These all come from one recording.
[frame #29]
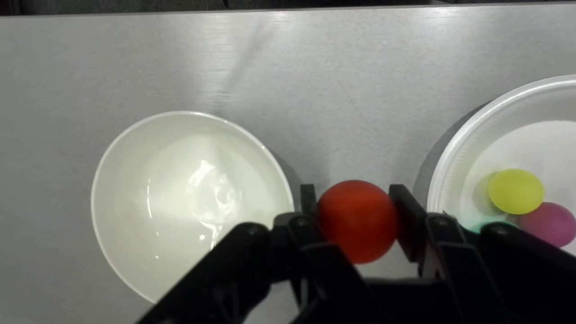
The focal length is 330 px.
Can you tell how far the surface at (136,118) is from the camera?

roughly 34.6 cm

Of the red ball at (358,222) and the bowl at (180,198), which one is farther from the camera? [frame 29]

the bowl

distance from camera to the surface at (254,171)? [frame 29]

roughly 31.9 cm

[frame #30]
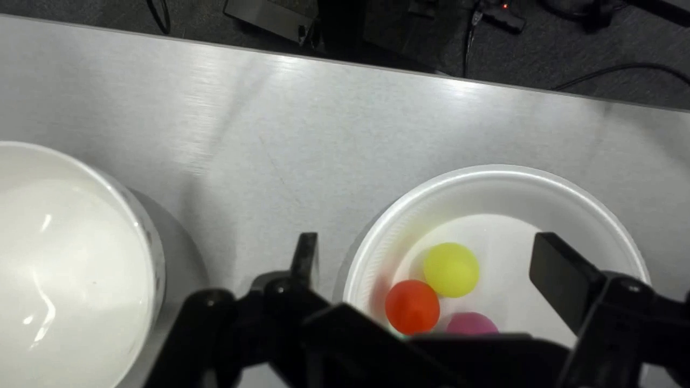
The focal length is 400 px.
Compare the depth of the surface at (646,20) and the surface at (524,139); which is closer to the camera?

the surface at (524,139)

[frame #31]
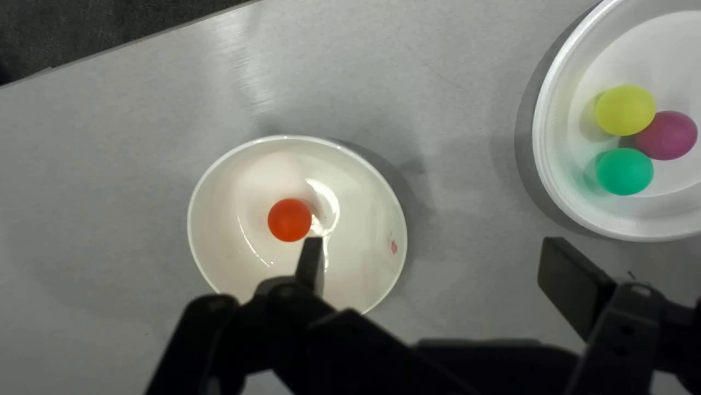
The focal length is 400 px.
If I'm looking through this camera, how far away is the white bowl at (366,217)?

roughly 37.5 cm

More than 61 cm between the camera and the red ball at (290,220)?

nope

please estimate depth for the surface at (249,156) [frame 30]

roughly 30.9 cm

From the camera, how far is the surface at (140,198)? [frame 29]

roughly 32.2 cm

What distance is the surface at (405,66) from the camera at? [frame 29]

roughly 30.4 cm

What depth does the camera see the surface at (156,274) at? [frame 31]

roughly 43.5 cm

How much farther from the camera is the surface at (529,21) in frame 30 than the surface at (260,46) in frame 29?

71.2 cm

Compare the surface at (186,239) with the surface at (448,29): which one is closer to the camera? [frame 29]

the surface at (448,29)

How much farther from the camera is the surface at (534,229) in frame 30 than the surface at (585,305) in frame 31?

17.7 cm

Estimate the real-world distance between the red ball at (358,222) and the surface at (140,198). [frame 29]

roughly 24.8 cm

